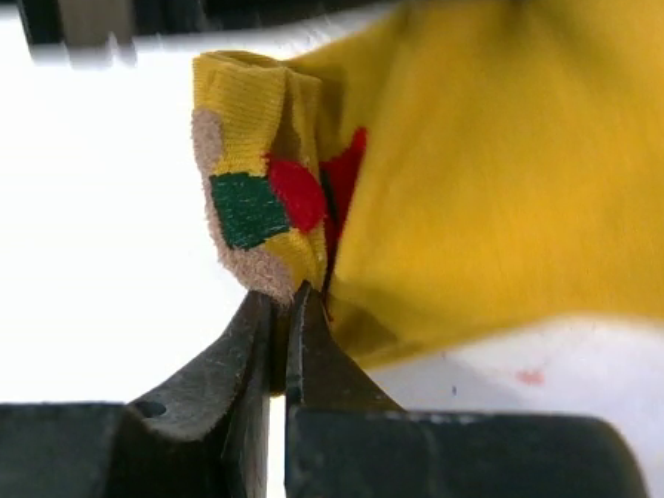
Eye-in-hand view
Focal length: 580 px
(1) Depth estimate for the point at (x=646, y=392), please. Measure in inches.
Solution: 4.8 inches, roughly.
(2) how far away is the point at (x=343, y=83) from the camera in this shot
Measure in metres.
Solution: I'd estimate 0.142 metres.
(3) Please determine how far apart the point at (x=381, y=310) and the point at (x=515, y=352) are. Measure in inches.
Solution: Straight line: 1.2 inches.
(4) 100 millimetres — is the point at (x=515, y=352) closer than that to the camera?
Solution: no
